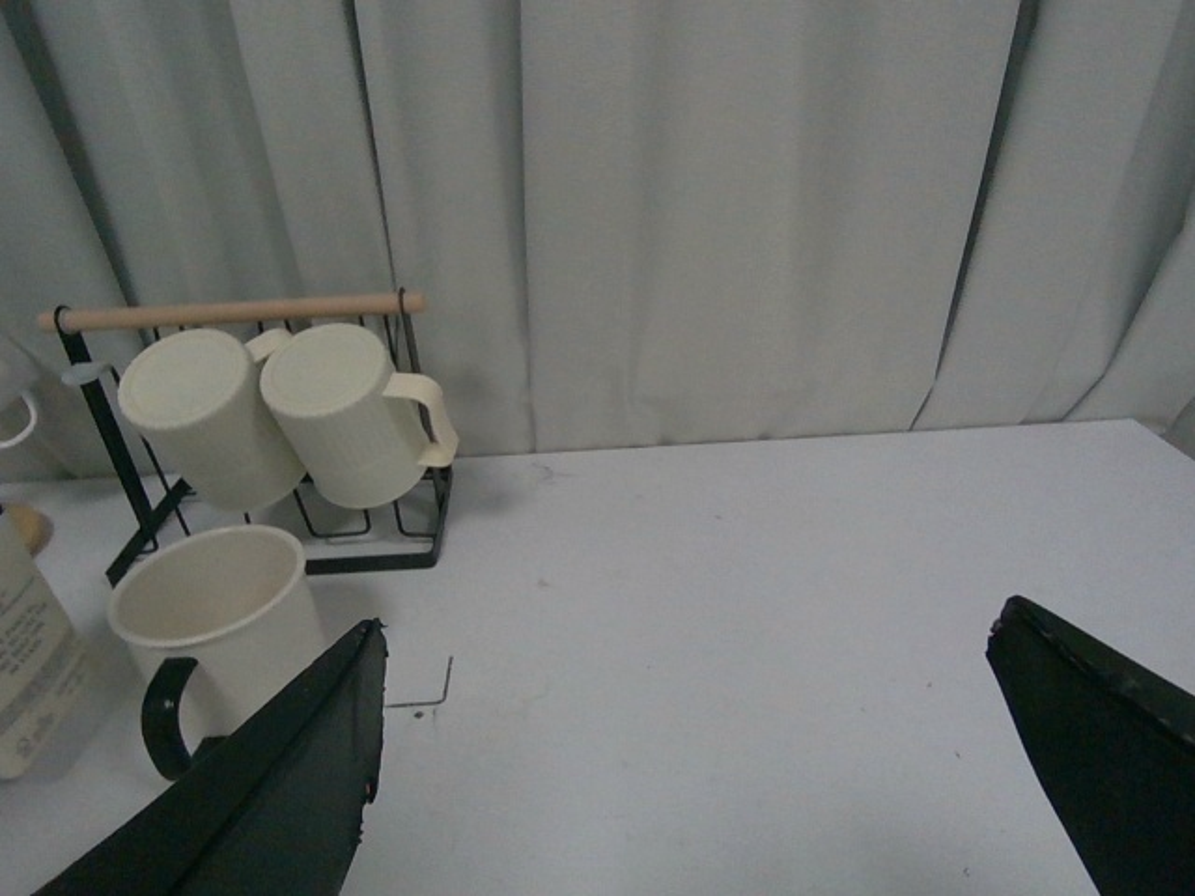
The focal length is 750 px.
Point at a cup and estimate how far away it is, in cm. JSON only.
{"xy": [346, 411], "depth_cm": 41.5}
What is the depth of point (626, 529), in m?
0.557
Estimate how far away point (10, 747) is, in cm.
34.6
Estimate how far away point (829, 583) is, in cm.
50.1
